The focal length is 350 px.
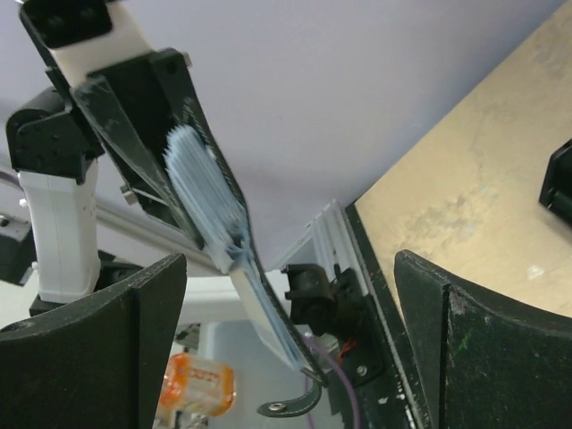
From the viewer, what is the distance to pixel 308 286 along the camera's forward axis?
50.6 cm

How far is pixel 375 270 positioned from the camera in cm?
60.6

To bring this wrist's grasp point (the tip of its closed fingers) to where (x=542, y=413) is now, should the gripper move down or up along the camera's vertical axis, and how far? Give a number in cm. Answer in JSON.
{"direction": "down", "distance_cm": 2.1}

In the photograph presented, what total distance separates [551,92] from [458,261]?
0.889 feet

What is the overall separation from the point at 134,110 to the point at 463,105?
57.1 cm

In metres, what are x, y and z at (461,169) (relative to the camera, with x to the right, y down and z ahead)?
(0.269, -0.079, 0.553)

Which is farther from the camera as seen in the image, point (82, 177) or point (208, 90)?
point (208, 90)

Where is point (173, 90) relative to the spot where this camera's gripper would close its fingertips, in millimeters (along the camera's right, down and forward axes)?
(-77, -101, 81)

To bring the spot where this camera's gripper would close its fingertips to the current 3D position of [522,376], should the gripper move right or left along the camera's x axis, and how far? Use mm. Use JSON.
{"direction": "right", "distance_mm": 45}

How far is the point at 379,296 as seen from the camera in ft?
1.887

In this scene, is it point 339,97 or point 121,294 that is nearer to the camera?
point 121,294

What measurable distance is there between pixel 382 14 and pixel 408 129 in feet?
0.720

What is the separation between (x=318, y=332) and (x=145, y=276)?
0.450m

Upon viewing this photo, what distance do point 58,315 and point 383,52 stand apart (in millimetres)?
637

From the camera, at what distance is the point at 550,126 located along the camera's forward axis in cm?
46.4

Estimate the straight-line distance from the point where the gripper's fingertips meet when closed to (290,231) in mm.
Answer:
689

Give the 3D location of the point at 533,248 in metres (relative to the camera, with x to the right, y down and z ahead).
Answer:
(0.287, 0.034, 0.413)

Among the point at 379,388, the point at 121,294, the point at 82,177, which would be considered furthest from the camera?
the point at 379,388

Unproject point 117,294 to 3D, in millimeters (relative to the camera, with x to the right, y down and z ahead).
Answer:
(-48, 21, 97)

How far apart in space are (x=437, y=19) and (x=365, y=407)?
2.020 ft

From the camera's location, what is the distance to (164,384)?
2.242 ft

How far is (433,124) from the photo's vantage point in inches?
27.14

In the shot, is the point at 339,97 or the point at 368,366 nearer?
the point at 368,366

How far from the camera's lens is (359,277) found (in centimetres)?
62.4

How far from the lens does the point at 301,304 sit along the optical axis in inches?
19.31

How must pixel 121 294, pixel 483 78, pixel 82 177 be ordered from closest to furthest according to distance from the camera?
1. pixel 121 294
2. pixel 82 177
3. pixel 483 78

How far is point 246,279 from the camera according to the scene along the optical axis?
178 mm
